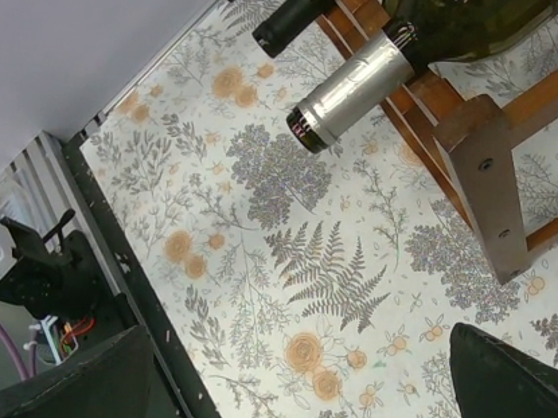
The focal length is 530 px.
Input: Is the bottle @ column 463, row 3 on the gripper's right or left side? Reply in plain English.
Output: Relative to the gripper, the bottle @ column 463, row 3 is on the right.
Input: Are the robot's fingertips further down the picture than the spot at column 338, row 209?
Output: Yes.
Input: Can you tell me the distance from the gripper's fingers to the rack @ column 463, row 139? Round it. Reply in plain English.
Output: The separation between the fingertips and the rack @ column 463, row 139 measures 13cm.
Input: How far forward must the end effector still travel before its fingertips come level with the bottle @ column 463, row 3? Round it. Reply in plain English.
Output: Looking down the gripper's axis, the fingertips are behind the bottle @ column 463, row 3 by 17cm.
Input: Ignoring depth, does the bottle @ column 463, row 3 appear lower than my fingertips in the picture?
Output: No.
